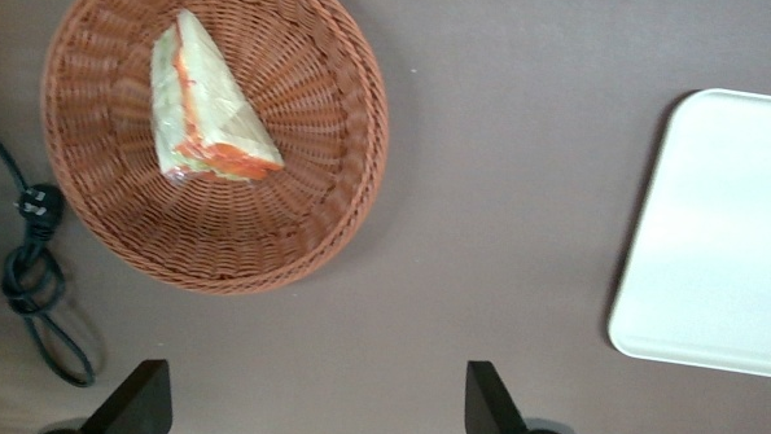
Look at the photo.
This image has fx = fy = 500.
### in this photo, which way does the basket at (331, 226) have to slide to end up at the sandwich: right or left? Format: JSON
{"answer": "left"}

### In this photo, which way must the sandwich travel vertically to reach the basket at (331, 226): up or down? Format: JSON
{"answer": "down"}

